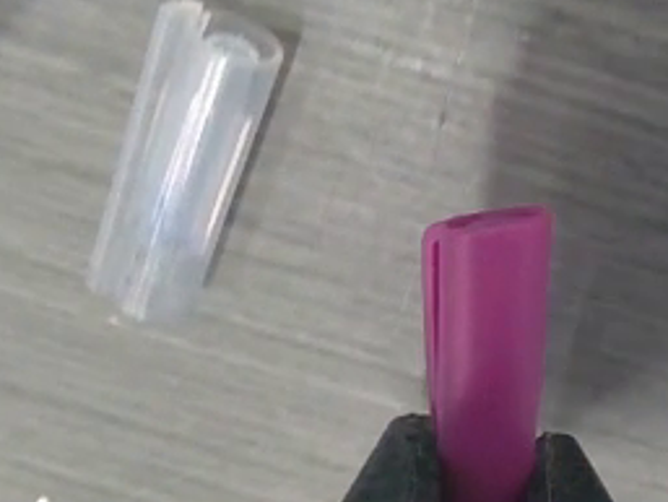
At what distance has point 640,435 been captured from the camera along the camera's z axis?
14.8cm

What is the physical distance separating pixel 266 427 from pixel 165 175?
0.04 m

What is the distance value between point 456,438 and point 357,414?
0.128 ft

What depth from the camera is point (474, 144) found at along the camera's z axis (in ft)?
0.44

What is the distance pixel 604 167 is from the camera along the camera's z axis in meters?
0.13

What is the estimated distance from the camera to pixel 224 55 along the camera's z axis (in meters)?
0.13

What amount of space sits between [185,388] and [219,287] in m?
0.02

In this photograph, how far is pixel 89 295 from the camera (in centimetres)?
16.1

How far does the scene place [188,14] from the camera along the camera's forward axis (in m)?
0.13

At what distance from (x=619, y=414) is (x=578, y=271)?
23mm

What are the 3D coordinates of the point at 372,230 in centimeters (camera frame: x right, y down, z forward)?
(0.5, -0.3, 14.4)

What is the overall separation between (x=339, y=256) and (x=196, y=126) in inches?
1.00

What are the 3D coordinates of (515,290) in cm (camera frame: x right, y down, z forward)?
(1.9, 0.4, 11.5)

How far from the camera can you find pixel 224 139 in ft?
0.44

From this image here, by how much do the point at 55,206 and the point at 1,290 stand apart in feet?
0.06

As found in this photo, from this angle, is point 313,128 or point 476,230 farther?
point 313,128

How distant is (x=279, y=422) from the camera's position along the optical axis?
0.16m

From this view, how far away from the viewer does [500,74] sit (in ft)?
0.42

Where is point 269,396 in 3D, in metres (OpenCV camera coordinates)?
(-0.009, 0.021, 0.162)
